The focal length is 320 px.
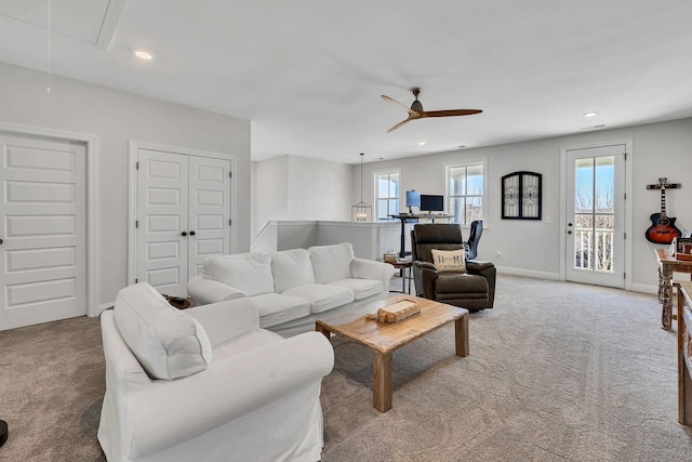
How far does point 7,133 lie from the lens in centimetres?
313

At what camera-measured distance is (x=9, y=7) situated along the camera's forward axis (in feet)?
7.26

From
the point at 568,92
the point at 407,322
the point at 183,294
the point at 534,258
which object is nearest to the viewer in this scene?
the point at 407,322

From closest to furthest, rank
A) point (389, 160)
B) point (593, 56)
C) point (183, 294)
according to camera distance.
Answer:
point (593, 56) → point (183, 294) → point (389, 160)

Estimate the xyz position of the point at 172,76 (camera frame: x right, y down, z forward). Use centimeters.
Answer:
(-179, -159, 331)

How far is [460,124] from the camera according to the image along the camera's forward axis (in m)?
5.00

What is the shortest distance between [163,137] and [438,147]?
5.04 metres

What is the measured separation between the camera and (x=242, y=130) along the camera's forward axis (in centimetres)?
479

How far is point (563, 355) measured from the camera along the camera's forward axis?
2682 millimetres

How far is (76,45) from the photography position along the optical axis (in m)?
2.73

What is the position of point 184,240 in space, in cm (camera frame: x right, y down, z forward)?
(-215, 13, 427)

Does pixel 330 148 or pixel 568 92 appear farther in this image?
pixel 330 148

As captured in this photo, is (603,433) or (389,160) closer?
(603,433)

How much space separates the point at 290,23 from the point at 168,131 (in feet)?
8.23

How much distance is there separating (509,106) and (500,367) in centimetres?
326

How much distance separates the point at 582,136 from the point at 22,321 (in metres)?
7.93

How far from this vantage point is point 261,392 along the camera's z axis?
4.10 ft

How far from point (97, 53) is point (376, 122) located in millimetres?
3410

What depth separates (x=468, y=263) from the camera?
398 cm

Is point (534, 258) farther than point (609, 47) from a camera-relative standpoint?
Yes

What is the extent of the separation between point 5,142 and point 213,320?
10.2 feet

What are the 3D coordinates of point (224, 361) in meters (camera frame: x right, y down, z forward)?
(-0.48, 0.52, 1.27)

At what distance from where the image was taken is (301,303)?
8.89 feet
